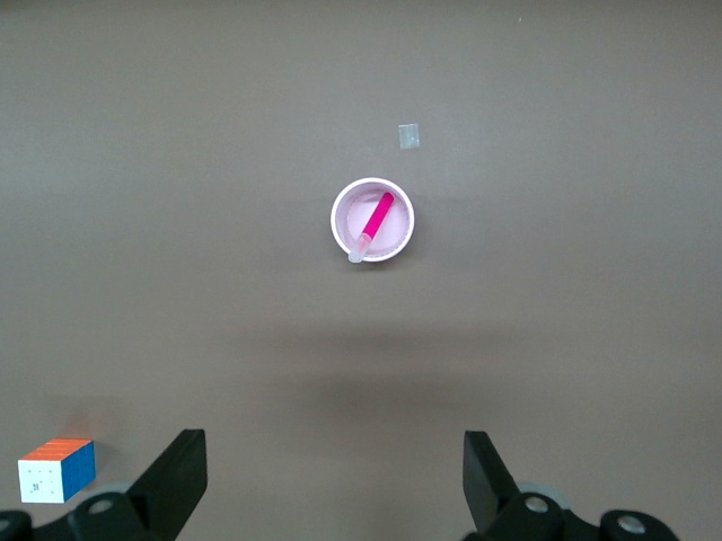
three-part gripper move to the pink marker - 0.4 centimetres right, 6.2 centimetres up, 30.6 centimetres forward
